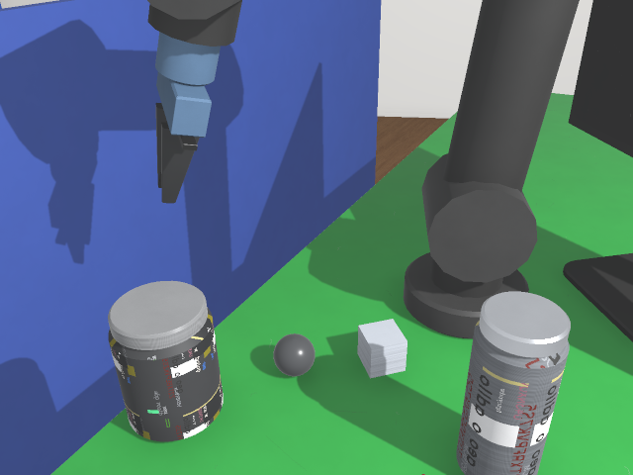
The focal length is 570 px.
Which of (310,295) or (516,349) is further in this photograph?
(310,295)

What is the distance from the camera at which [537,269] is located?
0.70 meters

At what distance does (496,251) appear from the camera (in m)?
0.54

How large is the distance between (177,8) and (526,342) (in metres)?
0.36

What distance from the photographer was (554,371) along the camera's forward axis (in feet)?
1.21

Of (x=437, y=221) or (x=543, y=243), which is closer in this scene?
(x=437, y=221)

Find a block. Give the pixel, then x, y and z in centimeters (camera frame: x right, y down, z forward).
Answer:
(382,347), at (6.1, 10.2, 52.6)

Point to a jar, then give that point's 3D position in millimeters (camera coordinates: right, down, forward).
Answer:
(166, 359), at (-114, 93, 431)

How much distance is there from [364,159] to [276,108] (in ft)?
1.71

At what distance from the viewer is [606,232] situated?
779mm

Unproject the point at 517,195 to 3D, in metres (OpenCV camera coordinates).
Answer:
(0.185, -0.039, 0.523)

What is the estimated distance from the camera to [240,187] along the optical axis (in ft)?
3.71

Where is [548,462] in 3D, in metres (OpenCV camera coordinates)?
(0.185, 0.180, 0.454)

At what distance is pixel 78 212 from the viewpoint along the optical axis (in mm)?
795

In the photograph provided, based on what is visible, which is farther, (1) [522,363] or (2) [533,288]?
(2) [533,288]

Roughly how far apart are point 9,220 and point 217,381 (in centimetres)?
39.6

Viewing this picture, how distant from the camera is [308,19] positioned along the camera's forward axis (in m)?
1.21

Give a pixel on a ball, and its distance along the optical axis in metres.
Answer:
(294, 354), 0.522 metres

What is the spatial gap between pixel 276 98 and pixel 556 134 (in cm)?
56.7

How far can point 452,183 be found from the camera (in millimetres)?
548
